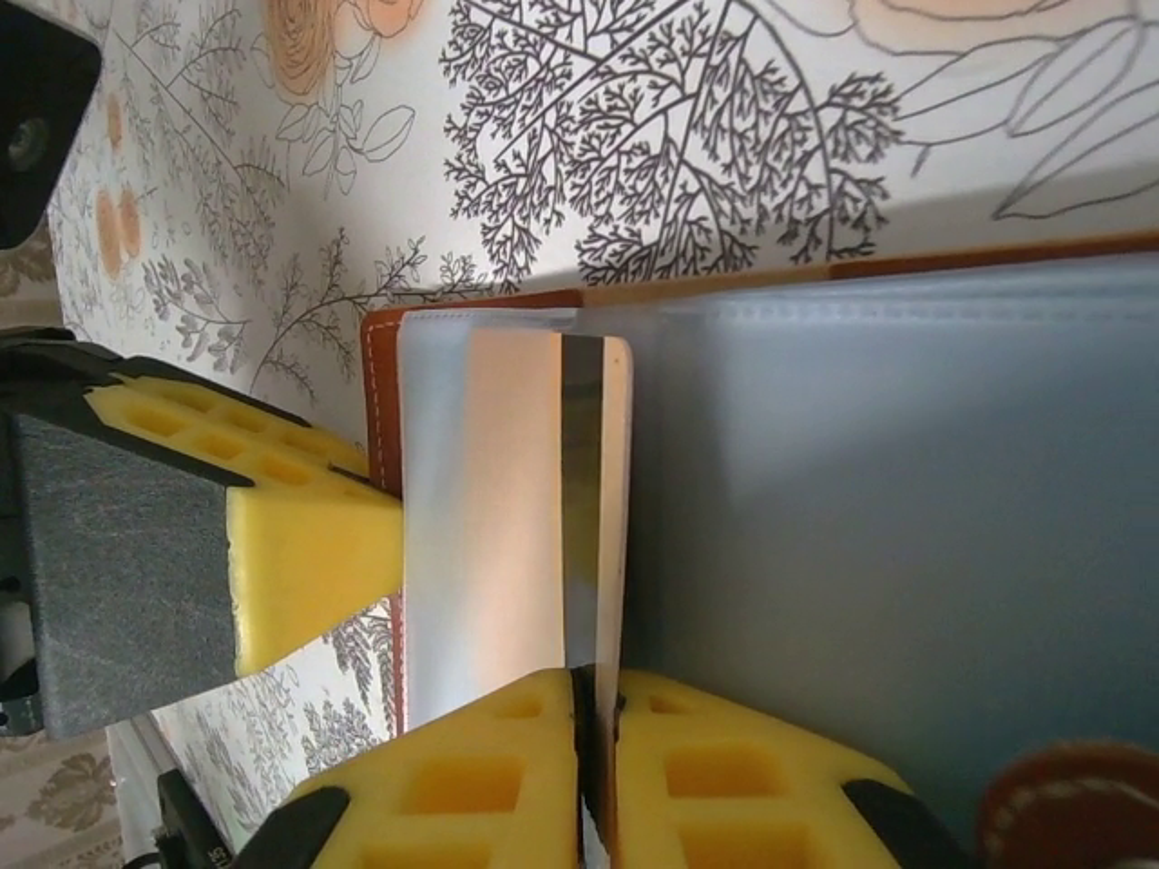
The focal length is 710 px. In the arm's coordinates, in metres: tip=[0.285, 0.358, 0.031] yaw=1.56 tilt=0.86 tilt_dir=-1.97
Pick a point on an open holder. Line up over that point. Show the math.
Open holder: pixel (888, 525)
Where the gripper would land: (643, 678)
Error right in the picture ~ 0.034 m
Error up in the picture ~ 0.028 m
Picture right, in the arm's axes = (cos(yaw), sin(yaw)) = (cos(1.56), sin(1.56)) = (0.011, 1.000)
Picture up, in the arm's axes = (-sin(yaw), cos(yaw)) = (-1.000, 0.011)
Move = error right * picture right + error up * picture up = 0.034 * (0.011, 1.000) + 0.028 * (-1.000, 0.011) = (-0.028, 0.034) m
New position = tip + move = (0.285, 0.358) + (-0.028, 0.034) = (0.257, 0.392) m
Distance to move = sqrt((-0.028)**2 + 0.034**2) = 0.044 m
Already lined up (within 0.02 m)? 0.044 >= 0.02, so no
